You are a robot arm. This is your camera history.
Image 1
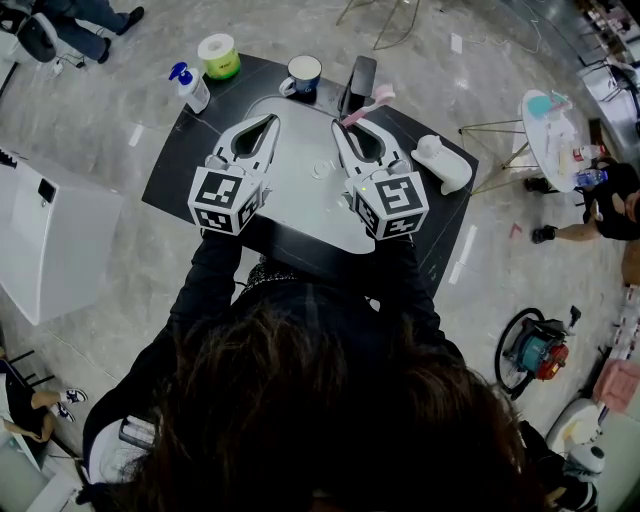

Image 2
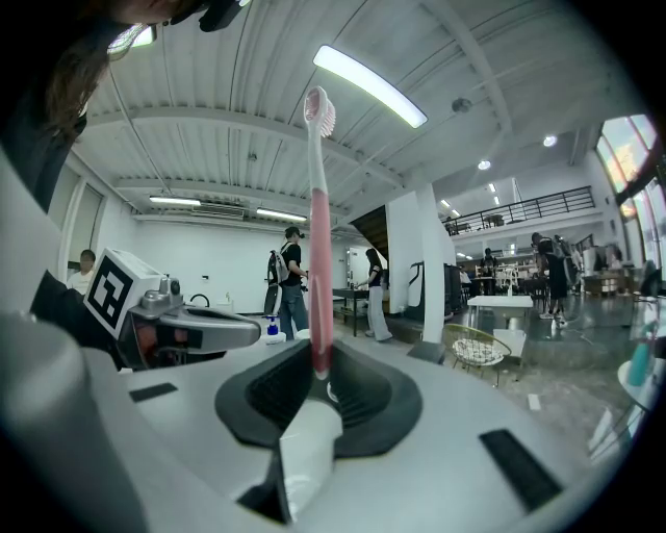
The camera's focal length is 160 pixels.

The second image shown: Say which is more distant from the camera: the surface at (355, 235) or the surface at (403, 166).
The surface at (355, 235).
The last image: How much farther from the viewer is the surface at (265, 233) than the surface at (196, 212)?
About 133 cm.
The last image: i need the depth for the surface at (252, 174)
About 235 cm.
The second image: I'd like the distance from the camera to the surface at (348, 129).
About 156 cm.
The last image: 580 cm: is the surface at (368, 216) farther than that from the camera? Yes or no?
No.
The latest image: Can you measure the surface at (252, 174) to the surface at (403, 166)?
About 254 cm.
